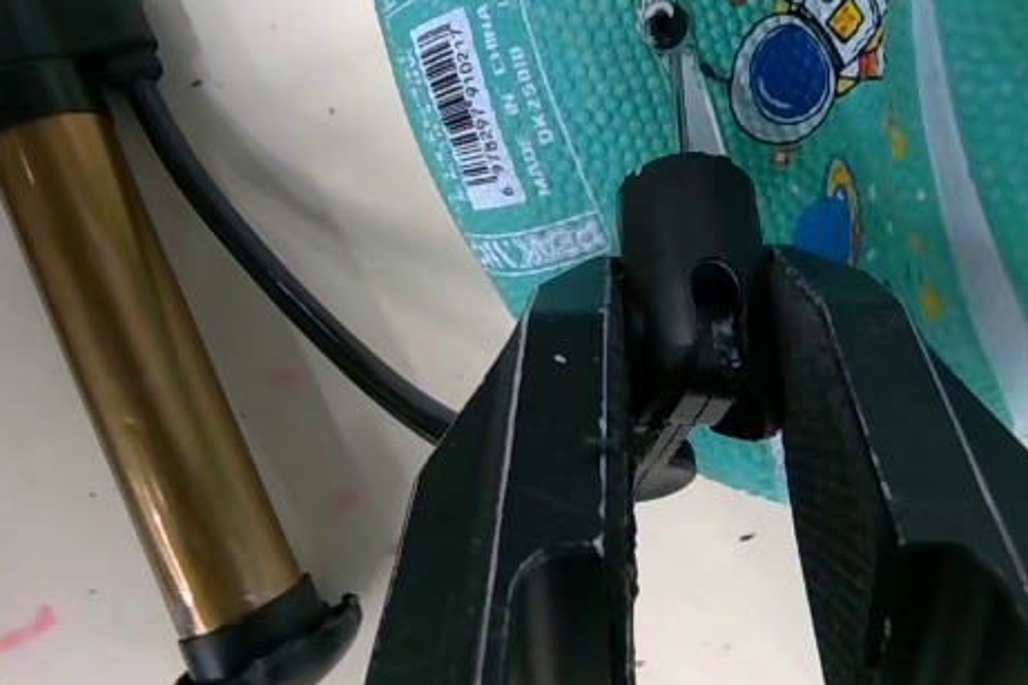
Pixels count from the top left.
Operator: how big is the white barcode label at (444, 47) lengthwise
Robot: 31 millimetres
